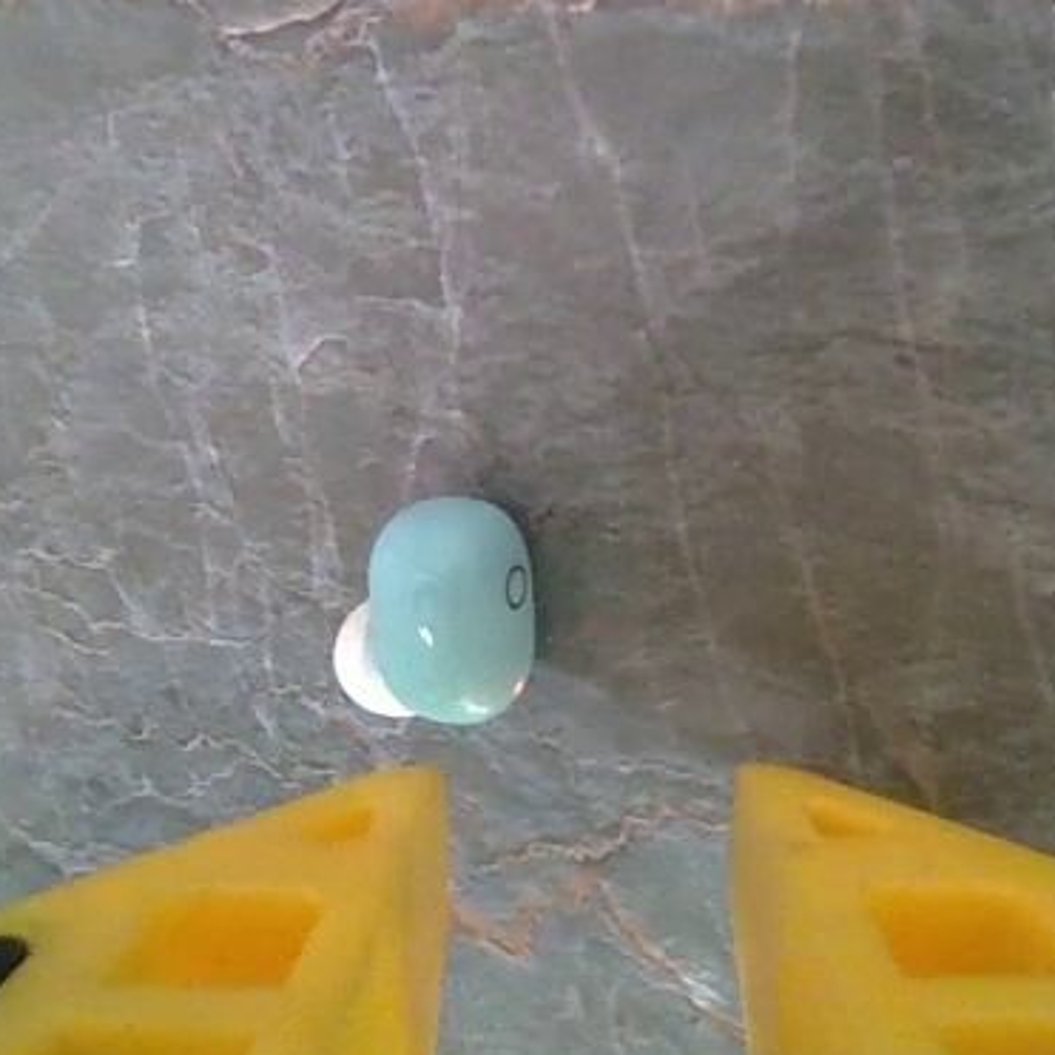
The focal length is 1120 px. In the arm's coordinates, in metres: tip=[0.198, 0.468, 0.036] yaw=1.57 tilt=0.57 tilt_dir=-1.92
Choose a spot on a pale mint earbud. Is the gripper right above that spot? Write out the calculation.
Pale mint earbud: at (439, 644)
Where the gripper would land: (670, 734)
Gap right in the picture ≈ -0.016 m
Gap up in the picture ≈ 0.011 m
Picture right, in the arm's axes = (cos(yaw), sin(yaw)) = (cos(1.57), sin(1.57)) = (0.001, 1.000)
Picture up, in the arm's axes = (-sin(yaw), cos(yaw)) = (-1.000, 0.001)
Move = gap right × picture right + gap up × picture up = -0.016 × (0.001, 1.000) + 0.011 × (-1.000, 0.001) = (-0.011, -0.016) m
Target = tip + move = (0.198, 0.468) + (-0.011, -0.016) = (0.187, 0.452) m
Length of the move = √((-0.011)² + (-0.016)²) = 0.019 m
Lined up (within 0.02 m)? 0.019 < 0.02, so yes
